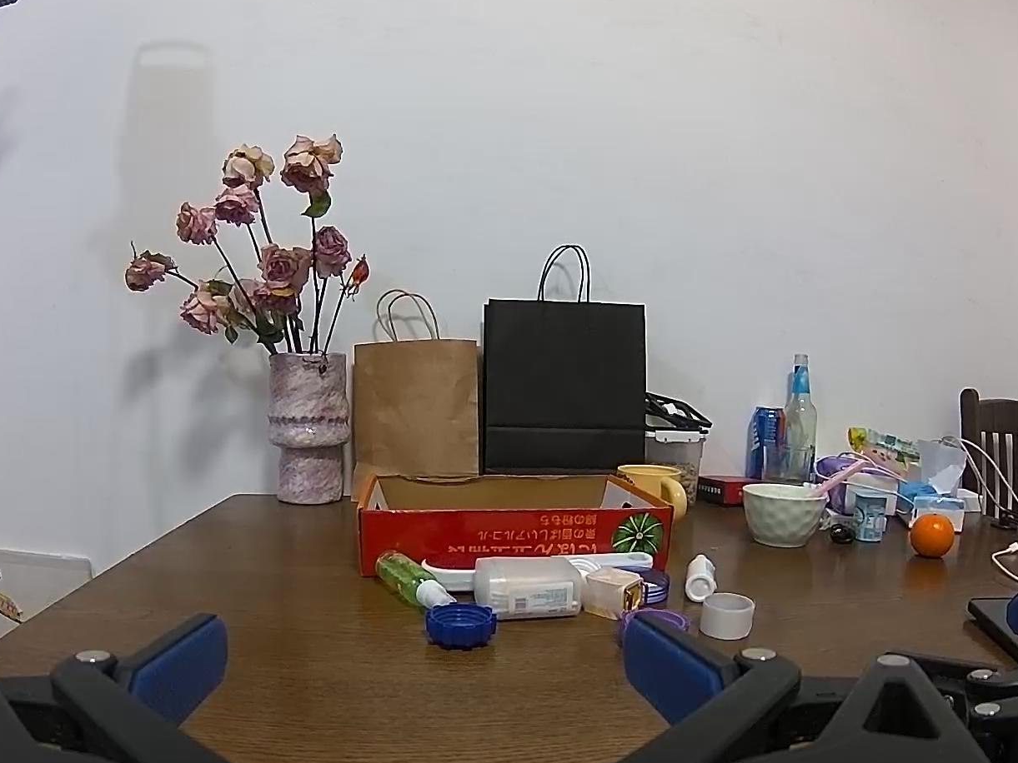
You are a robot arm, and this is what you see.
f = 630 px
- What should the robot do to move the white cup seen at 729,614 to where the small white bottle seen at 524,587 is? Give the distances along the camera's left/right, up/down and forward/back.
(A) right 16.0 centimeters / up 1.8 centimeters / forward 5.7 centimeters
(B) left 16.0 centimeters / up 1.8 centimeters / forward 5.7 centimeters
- (B) left 16.0 centimeters / up 1.8 centimeters / forward 5.7 centimeters
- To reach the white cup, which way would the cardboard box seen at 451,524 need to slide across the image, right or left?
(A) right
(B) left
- (A) right
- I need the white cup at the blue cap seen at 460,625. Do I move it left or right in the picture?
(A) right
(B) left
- (B) left
